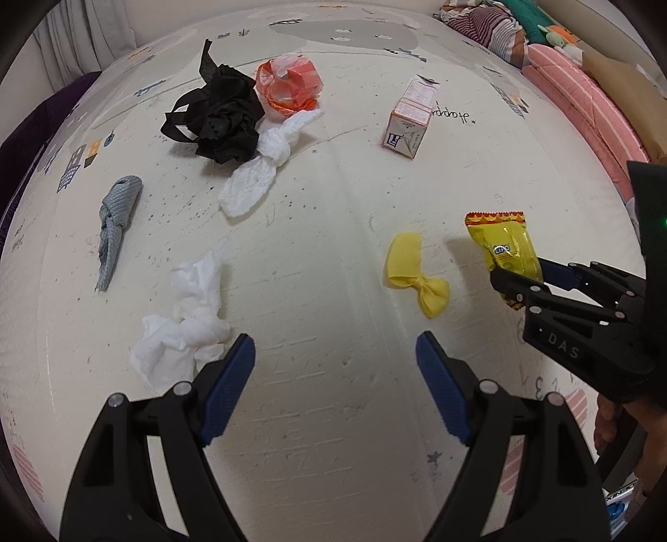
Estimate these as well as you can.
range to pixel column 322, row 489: 13 centimetres
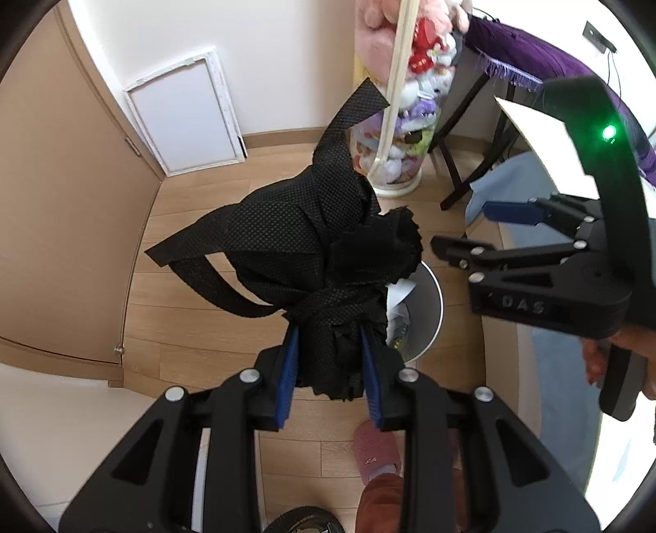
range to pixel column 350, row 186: 10 centimetres
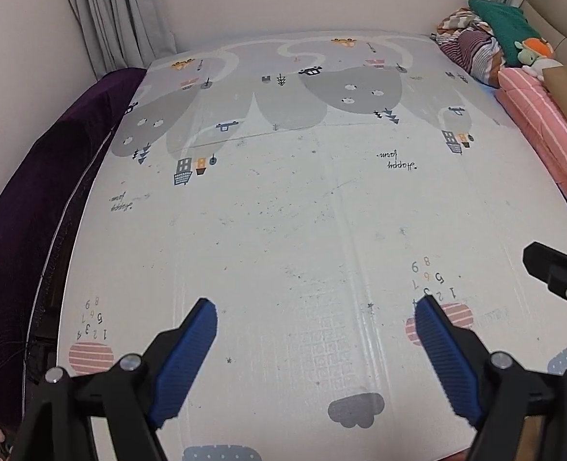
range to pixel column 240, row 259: 65 centimetres
